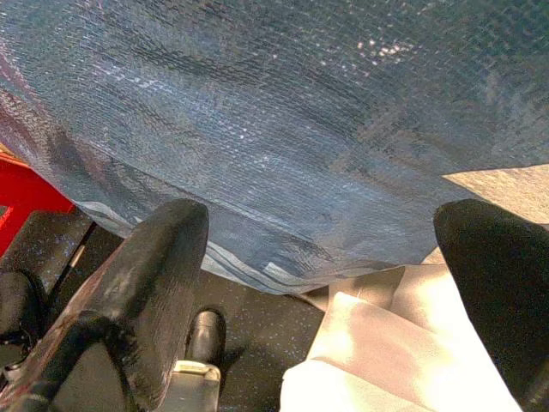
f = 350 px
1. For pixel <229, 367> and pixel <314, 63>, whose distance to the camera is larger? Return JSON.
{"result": "pixel <229, 367>"}
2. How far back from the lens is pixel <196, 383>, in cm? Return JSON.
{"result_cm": 33.4}
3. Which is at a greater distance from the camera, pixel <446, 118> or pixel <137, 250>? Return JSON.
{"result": "pixel <446, 118>"}
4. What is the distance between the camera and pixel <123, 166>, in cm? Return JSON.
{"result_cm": 22.3}
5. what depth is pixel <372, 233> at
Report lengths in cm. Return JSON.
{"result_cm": 19.2}
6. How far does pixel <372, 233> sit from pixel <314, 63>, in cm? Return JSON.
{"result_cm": 11.0}
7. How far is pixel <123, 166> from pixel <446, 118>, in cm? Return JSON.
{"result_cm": 18.9}
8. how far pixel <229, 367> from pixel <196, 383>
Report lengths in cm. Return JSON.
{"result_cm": 38.1}
